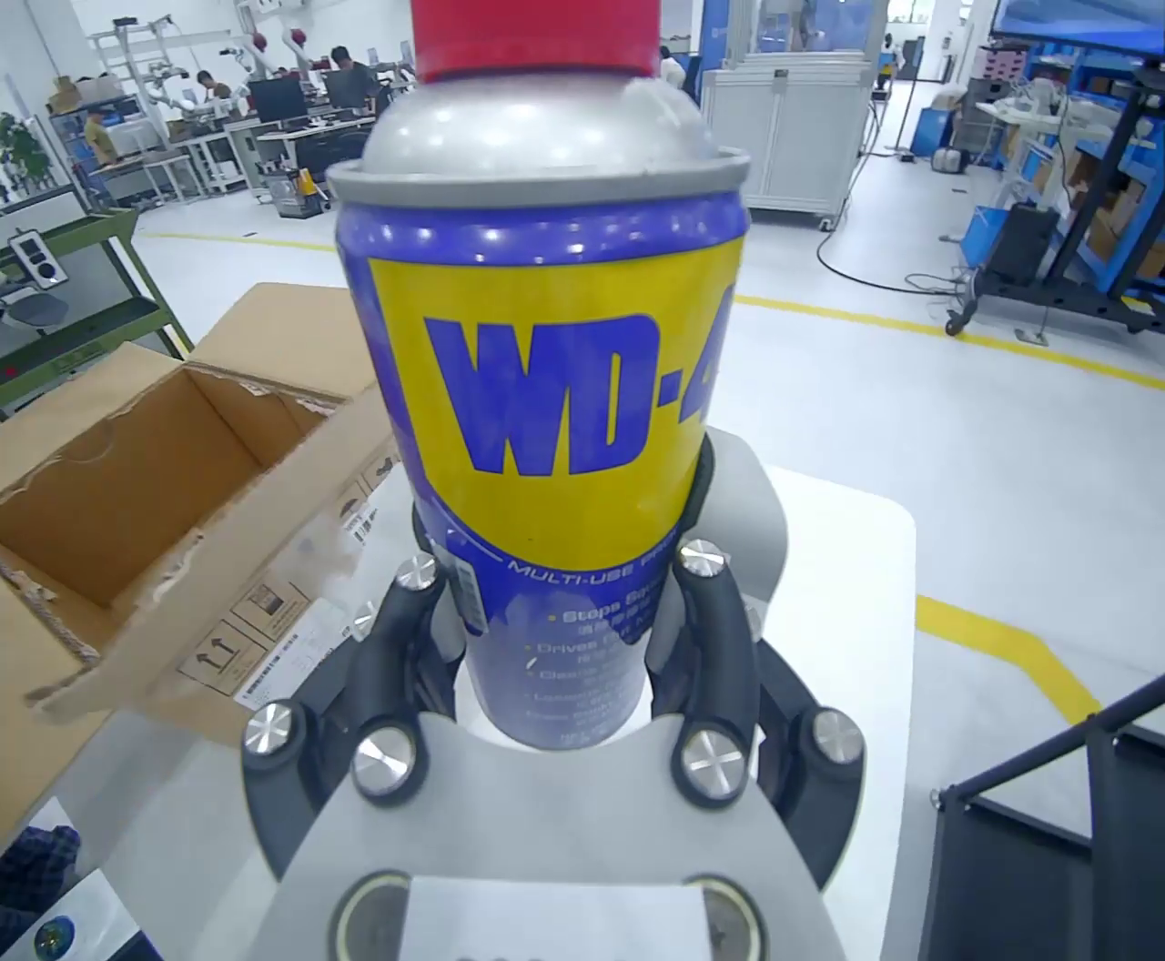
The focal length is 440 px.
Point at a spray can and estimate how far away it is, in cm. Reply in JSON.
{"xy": [540, 231], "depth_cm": 5.1}
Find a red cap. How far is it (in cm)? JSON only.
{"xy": [459, 35], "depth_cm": 5.3}
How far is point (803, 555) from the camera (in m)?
0.402
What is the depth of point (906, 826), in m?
0.674
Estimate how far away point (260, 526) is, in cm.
23.3
